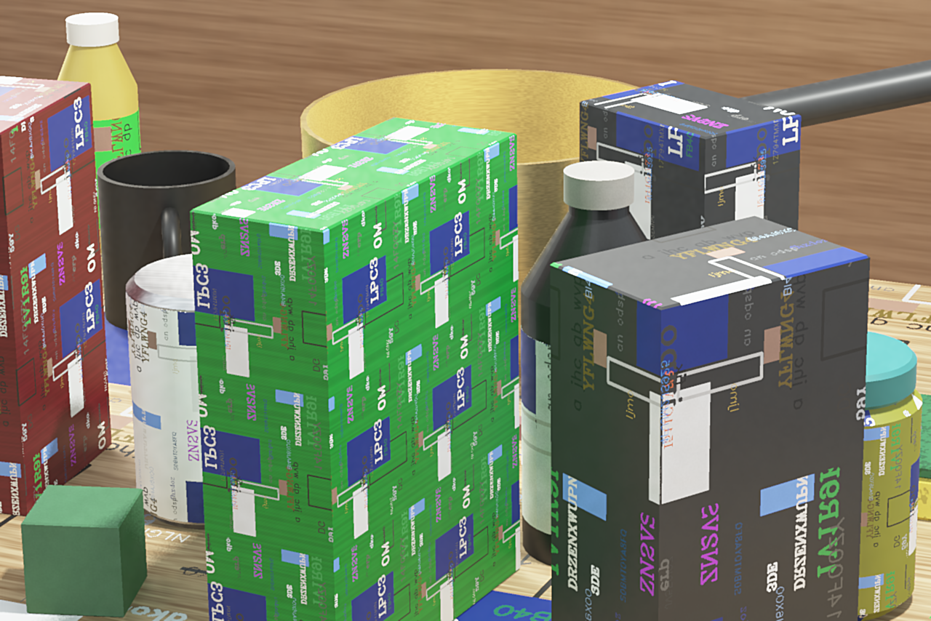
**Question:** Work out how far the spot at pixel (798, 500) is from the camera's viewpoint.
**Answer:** 107.0 cm

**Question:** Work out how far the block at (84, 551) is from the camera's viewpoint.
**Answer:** 117.6 cm

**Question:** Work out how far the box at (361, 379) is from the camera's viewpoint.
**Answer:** 107.9 cm

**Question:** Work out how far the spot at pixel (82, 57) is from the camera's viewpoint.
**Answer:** 163.6 cm

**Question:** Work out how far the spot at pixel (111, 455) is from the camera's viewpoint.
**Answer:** 135.9 cm

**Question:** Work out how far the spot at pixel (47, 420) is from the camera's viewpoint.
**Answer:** 129.9 cm

